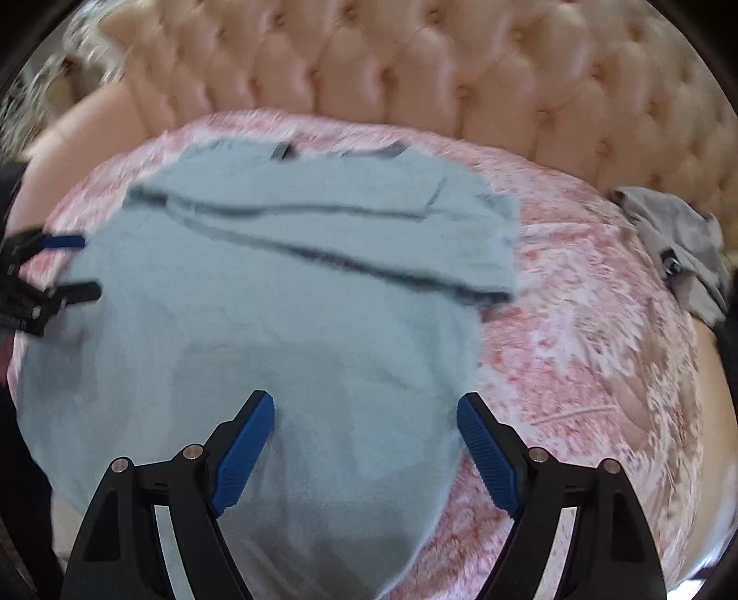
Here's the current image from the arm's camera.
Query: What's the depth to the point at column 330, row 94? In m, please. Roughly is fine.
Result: 0.38 m
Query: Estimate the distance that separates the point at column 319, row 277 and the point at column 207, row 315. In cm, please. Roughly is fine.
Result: 7 cm
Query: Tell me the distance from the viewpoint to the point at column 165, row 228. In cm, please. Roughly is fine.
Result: 20 cm
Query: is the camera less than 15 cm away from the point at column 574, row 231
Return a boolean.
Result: false
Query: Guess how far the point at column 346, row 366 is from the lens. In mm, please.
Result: 135 mm
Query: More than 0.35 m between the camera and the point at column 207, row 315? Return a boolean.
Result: false
